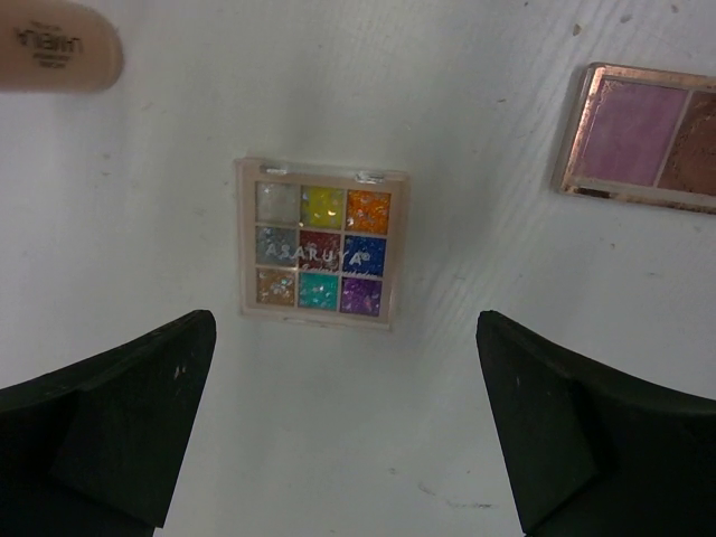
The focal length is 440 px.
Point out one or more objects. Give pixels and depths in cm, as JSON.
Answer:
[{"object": "white table", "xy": [168, 134], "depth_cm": 17.7}, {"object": "tan tube", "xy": [56, 45], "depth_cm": 14.2}, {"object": "multicolour palette", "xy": [322, 241], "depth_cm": 18.7}, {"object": "pink-brown palette", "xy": [643, 137], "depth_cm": 15.9}]

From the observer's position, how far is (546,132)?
0.164 meters

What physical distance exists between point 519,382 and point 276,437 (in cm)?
15.8

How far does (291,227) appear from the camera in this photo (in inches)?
7.34

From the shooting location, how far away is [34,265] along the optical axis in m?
0.205

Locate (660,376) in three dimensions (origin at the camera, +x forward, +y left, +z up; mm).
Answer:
(199, -138, -47)

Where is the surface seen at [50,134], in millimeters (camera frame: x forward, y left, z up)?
(181, 130, 58)

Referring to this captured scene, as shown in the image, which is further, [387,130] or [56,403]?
[387,130]

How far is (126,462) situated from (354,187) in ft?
0.402

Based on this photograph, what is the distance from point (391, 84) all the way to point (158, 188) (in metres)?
0.106

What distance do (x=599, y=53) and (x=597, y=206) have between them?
56mm

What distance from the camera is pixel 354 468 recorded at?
23.5cm

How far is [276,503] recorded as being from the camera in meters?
0.250

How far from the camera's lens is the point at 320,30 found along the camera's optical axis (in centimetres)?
15.8

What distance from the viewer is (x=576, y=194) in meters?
0.168

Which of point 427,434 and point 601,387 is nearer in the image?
point 601,387

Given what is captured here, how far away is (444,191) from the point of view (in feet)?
0.578
